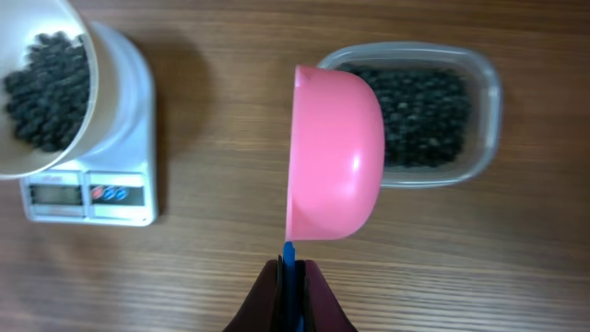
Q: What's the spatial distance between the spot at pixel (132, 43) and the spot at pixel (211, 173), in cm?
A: About 17.3 centimetres.
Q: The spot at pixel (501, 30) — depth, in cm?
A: About 31.2 centimetres.
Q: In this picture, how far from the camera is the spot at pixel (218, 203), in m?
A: About 0.348 metres.
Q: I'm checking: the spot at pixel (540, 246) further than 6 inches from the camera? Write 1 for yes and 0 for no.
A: 1
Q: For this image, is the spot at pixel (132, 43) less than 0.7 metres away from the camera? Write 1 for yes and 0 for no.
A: 1
